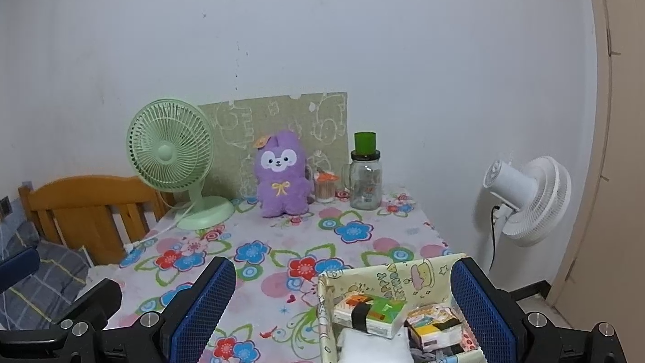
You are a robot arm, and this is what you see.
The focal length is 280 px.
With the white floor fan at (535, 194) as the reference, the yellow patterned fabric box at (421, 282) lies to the left in the picture.
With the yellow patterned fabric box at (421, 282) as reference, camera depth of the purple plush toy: farther.
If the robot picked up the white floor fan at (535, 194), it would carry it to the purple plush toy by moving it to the left in the frame.
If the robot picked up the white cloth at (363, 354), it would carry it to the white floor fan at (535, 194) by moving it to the right in the frame.
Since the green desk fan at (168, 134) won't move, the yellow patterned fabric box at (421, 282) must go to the left in the image to meet it.
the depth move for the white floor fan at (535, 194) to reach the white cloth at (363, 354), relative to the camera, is closer
